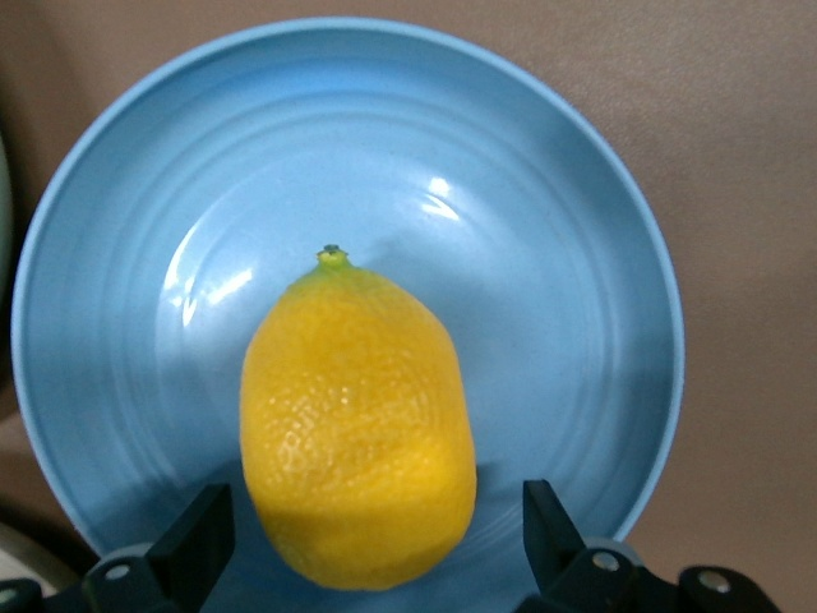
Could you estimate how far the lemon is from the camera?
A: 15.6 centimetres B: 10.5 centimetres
B
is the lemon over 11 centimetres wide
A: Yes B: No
B
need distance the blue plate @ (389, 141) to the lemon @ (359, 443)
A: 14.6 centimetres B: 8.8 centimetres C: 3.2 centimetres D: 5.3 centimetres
B
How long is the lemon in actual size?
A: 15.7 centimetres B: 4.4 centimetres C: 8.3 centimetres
C
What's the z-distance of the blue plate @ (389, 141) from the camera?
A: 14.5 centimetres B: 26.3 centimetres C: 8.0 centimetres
A
